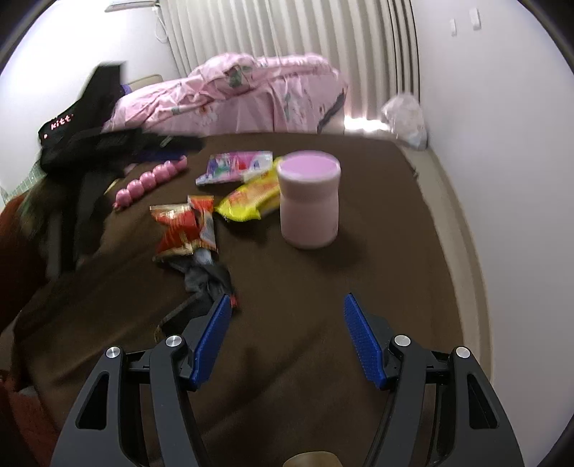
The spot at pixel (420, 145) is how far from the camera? 136.6 cm
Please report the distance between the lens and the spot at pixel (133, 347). 12.5 cm
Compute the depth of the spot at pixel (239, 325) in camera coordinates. 14.2 cm
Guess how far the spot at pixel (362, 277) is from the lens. 16.3 cm
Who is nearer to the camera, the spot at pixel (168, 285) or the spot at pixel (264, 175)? the spot at pixel (168, 285)
